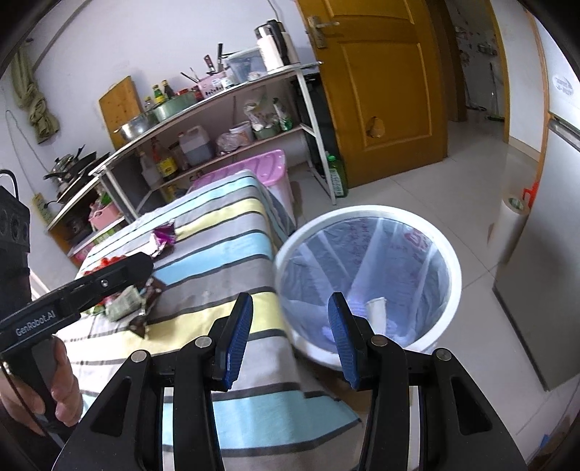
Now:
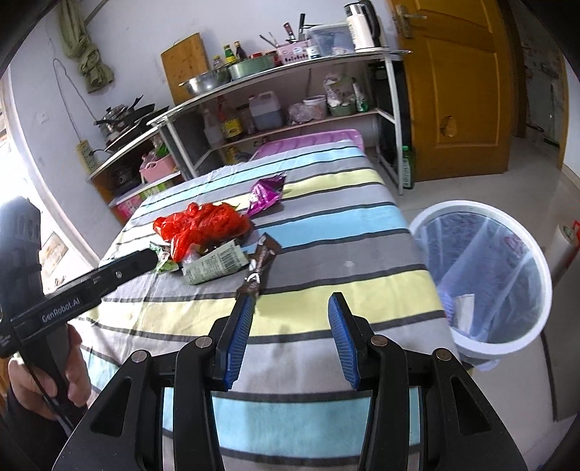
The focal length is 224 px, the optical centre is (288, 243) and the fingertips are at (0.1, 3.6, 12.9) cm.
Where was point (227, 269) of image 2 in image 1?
[131, 307]
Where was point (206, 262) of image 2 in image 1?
[118, 303]
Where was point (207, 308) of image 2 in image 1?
[121, 338]
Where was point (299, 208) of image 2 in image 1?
[185, 248]
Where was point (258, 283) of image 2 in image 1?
[143, 316]
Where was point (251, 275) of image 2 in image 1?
[141, 310]
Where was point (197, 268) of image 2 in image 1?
[114, 308]
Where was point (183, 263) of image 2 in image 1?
[106, 305]
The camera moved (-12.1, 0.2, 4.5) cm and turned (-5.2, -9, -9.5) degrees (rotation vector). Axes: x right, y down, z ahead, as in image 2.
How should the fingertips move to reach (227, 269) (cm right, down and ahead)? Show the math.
Match in image 1: (131, 307)
Lens distortion: too large to triangulate
Estimated depth ≈ 24.0 cm
Right of the camera ≈ -6.8 cm
Down from the camera ≈ 2.8 cm
Offset = (right, down, depth) - fingertips = (-6.8, 2.8, 24.0) - (0.1, 3.6, 12.9) = (-6.9, -0.8, 11.1) cm
If I closed now, would that point be between the fingertips? no
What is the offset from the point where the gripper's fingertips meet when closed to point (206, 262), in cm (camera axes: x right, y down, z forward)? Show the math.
Match in image 1: (118, 303)
Lens distortion: too large to triangulate
Estimated depth ≈ 24.6 cm
Right of the camera ≈ -9.6 cm
Down from the camera ≈ 2.2 cm
Offset = (right, down, depth) - fingertips = (-9.6, 2.2, 24.6) - (0.1, 3.6, 12.9) = (-9.7, -1.4, 11.7) cm
If I closed now, would that point be between the fingertips? no
